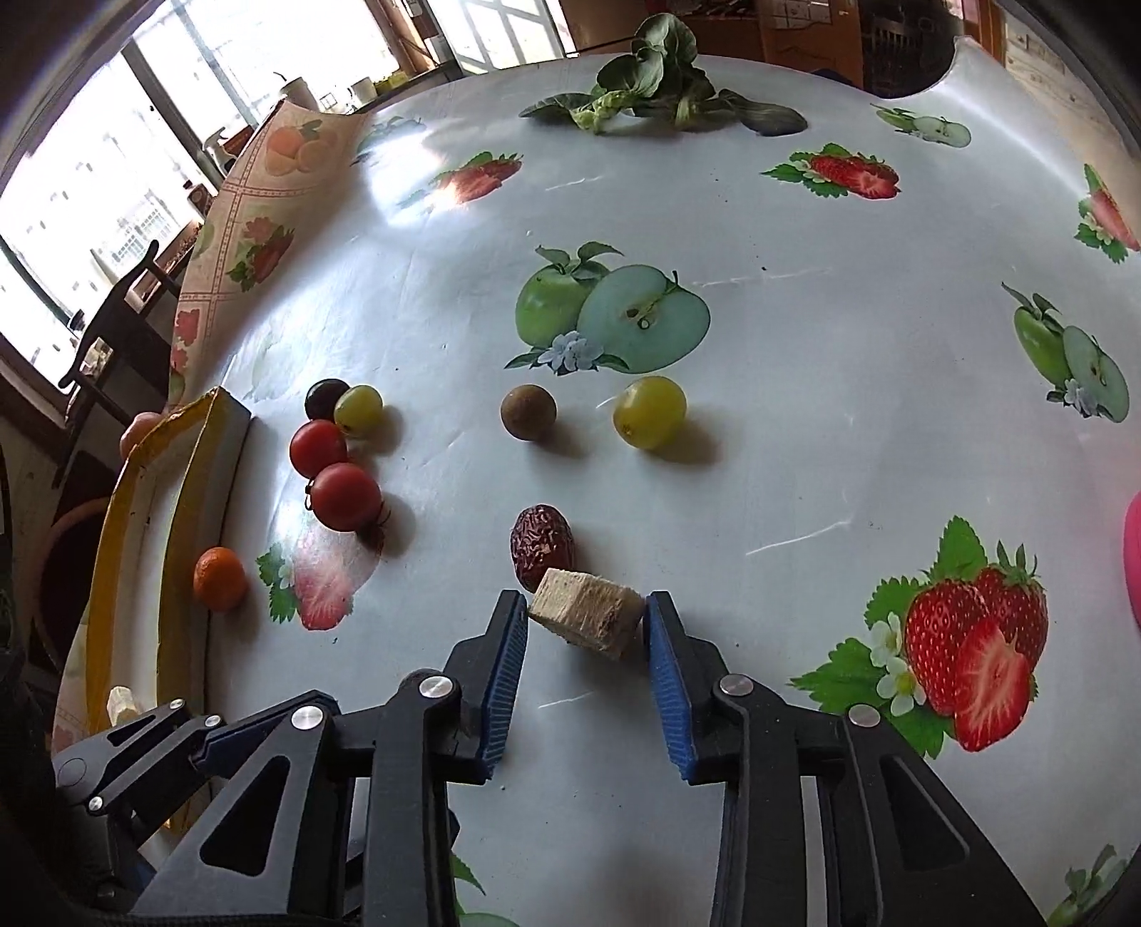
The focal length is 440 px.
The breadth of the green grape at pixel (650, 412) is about 27mm.
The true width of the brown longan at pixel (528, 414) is 22mm.
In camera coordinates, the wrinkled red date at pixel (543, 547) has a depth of 135mm.
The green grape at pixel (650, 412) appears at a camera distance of 144mm.
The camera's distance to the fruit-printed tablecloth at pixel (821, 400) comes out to 142mm.
